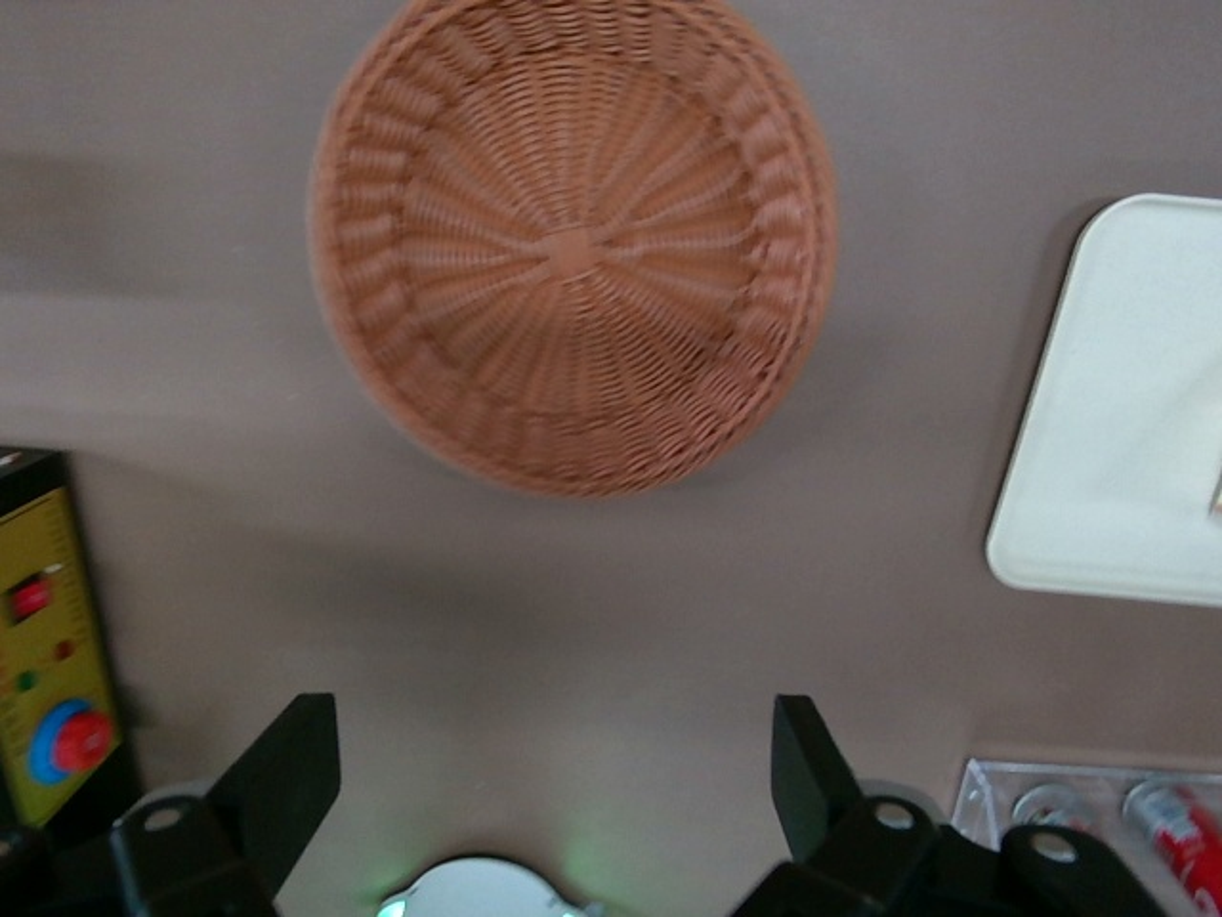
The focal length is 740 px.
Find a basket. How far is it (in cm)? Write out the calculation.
Position in the image: (575, 201)
Endpoints: (314, 248), (833, 248)
Span in the image = 833 - 314 = 519 px
Physical span ≈ 28.9 cm
Distance from the camera = focal length × physical span / span in the image = 740 × 28.9 / 519 = 41.2 cm
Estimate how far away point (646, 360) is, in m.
0.477
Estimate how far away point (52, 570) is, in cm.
51.5
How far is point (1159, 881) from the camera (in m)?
0.570
